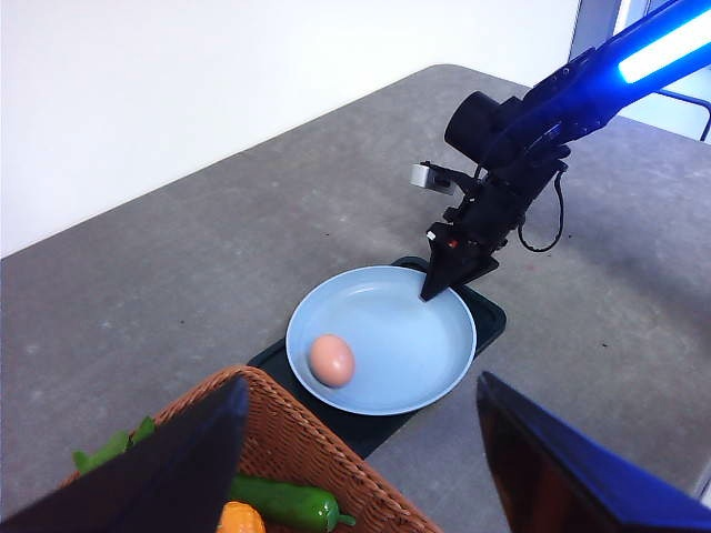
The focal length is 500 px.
[request] how wide the egg at (331, 360) is in millimetres?
[reply] 55 mm
[request] I'd like the distance from the camera to the plate at (411, 334). Measure in millimetres.
[reply] 570 mm
[request] In terms of distance to the camera, which is greater: the green pepper at (283, 503) or the egg at (331, 360)?
[reply] The egg
